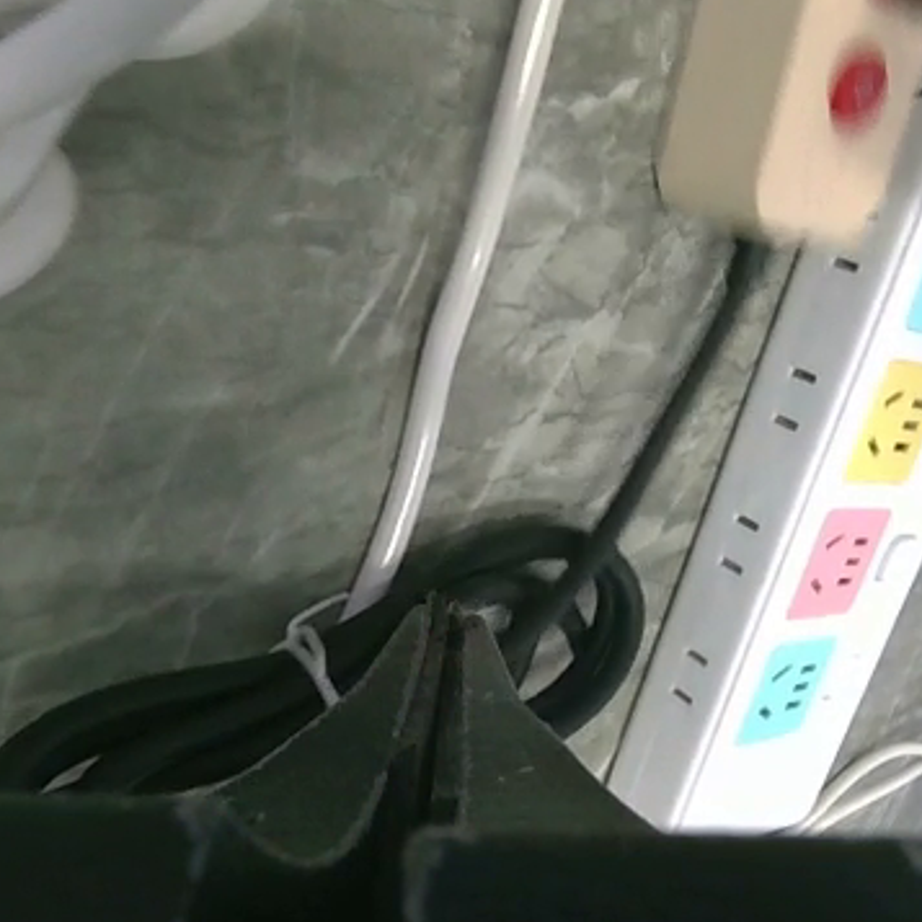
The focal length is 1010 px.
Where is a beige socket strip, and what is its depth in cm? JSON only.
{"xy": [758, 156], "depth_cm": 20.1}
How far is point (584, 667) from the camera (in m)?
0.255
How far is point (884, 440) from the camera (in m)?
0.270
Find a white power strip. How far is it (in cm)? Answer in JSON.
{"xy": [894, 337], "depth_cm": 25.1}
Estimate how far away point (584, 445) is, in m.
0.246
